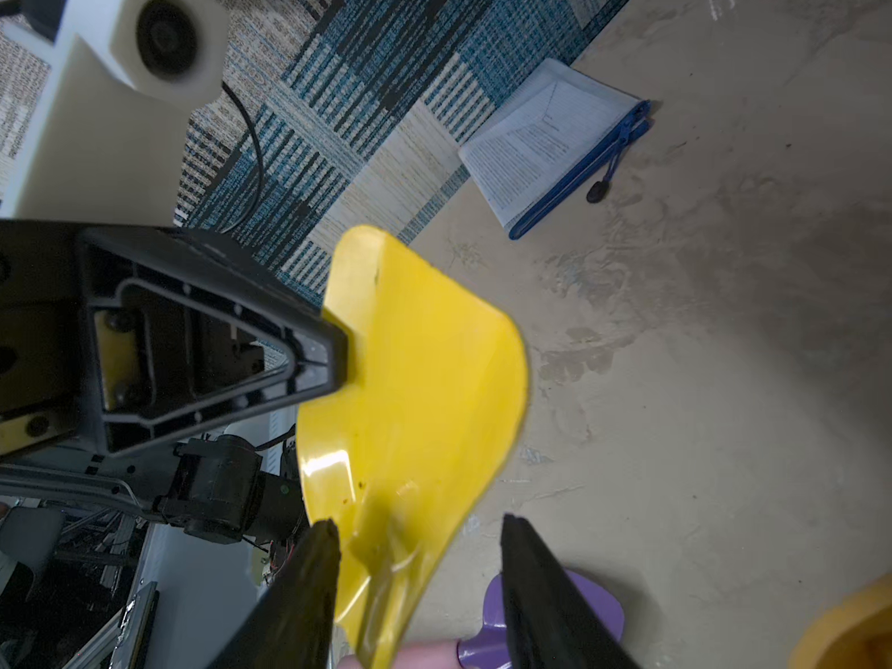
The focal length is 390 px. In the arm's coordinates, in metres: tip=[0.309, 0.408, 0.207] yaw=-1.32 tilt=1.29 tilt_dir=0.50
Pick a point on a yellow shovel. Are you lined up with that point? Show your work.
Yellow shovel: pixel (406, 442)
Spot straight below the gripper: (418, 543)
Offset right in the image ≈ 0.010 m (measured in the arm's xy plane; from this camera angle, the point appears left of the landing spot)
Offset up in the image ≈ 0.016 m
Image right, in the arm's axes = (cos(yaw), sin(yaw)) = (cos(-1.32), sin(-1.32)) = (0.248, -0.969)
Image up, in the arm's axes = (-sin(yaw), cos(yaw)) = (0.969, 0.248)
Move = offset right × image right + offset up × image up = 0.010 × (0.248, -0.969) + 0.016 × (0.969, 0.248) = (0.018, -0.006) m
New position = tip + move = (0.309, 0.408) + (0.018, -0.006) = (0.327, 0.402) m
Distance to move = √(0.018² + (-0.006)²) = 0.019 m
Lined up (within 0.02 m)? 0.019 < 0.02, so yes
